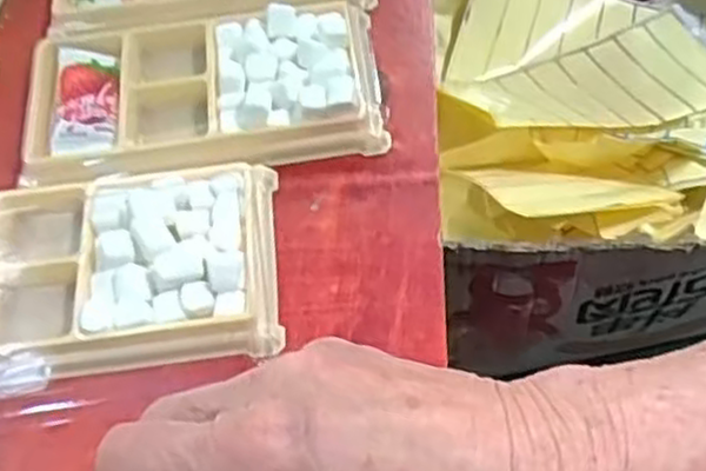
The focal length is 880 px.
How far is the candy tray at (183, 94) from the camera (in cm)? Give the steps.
Endpoints: (25, 106), (378, 75)
Real span ≈ 13.7 cm
Span in pixels = √((378 − 25)² + (106 − 75)²) = 354 px
Depth = focal length × real span ÷ span in pixels = 880 × 13.7 ÷ 354 = 34.1 cm
